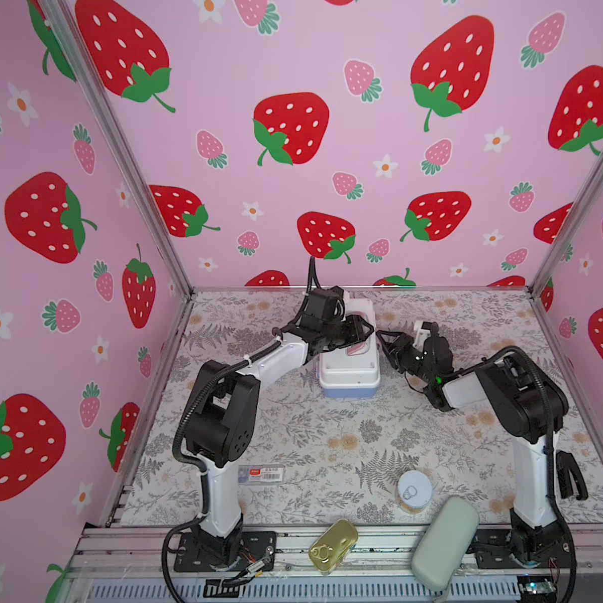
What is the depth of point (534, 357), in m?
1.069
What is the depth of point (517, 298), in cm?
122.6
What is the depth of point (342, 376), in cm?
89.9
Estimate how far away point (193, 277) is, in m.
1.241
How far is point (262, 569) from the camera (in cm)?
72.9
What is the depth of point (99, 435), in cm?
83.7
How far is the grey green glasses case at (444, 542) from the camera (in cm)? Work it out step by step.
True size: about 18.7 cm
Opposite edges: (423, 586), (466, 499)
Size in pixels = sqrt((466 - 423)^2 + (586 - 499)^2) = 97 px
Focal length: about 370 px
Distance from the camera = focal length * true size / size in pixels = 370 * 18.7 / 97 = 71.3 cm
